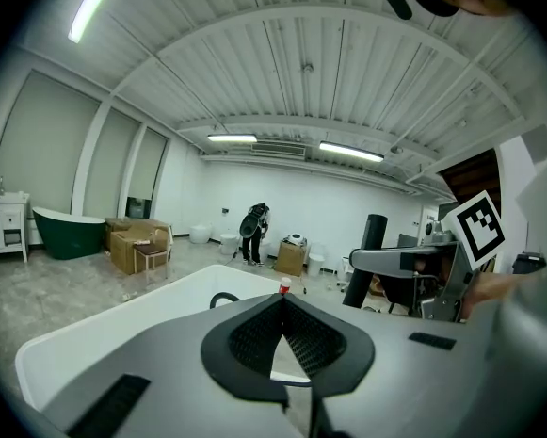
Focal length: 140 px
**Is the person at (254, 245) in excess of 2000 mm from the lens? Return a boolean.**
True

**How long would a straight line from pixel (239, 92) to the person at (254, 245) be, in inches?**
112.0 in.

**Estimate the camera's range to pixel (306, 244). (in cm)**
318.1 cm.

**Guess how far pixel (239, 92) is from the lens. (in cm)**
181.3 cm.

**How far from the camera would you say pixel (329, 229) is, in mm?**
3539 mm.

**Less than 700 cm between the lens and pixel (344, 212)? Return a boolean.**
True

